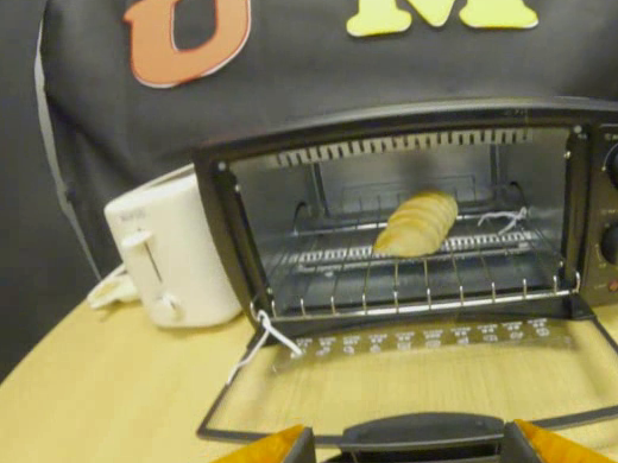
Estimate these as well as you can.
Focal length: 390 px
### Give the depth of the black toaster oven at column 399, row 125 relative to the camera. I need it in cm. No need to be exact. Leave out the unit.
21

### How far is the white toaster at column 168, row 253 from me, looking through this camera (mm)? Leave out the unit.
331

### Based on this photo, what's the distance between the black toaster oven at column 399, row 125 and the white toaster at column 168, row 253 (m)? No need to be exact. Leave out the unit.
0.23

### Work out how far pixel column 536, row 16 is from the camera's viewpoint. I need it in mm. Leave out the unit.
501

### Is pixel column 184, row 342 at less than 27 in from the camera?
yes

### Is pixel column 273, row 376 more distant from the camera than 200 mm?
yes

